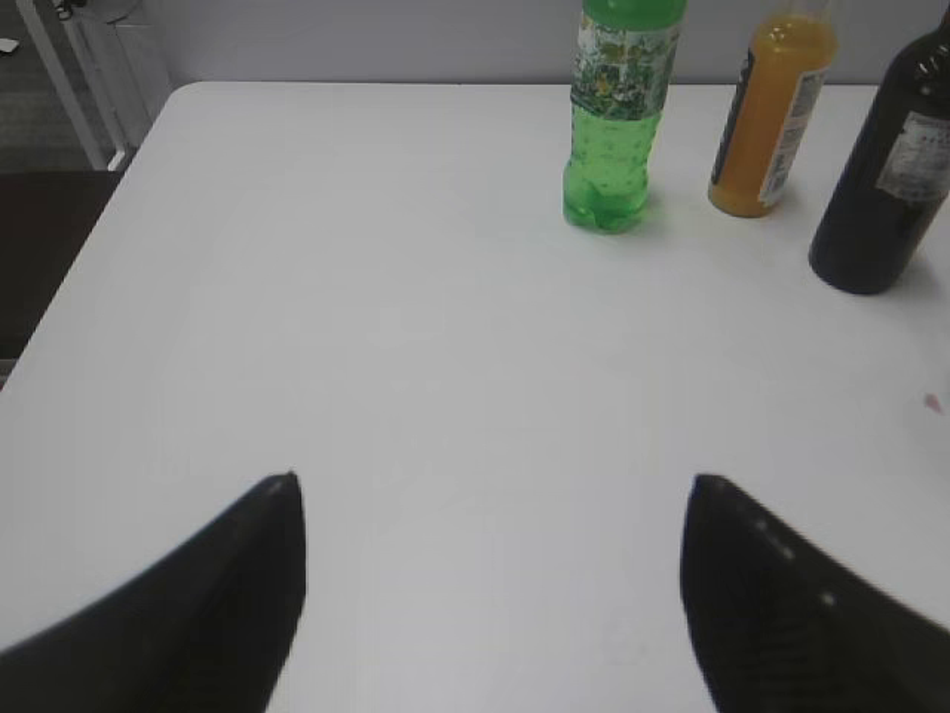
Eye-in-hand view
| estimated depth of the orange juice bottle at pixel 793,48 | 41.8 centimeters |
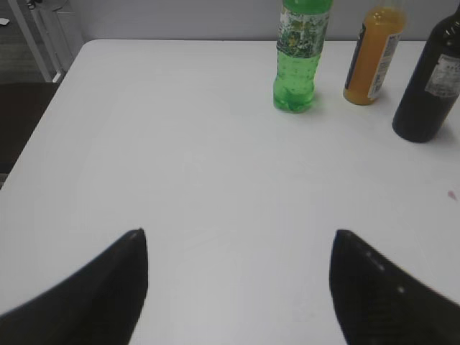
| estimated depth of the orange juice bottle at pixel 384,24 | 41.8 centimeters |
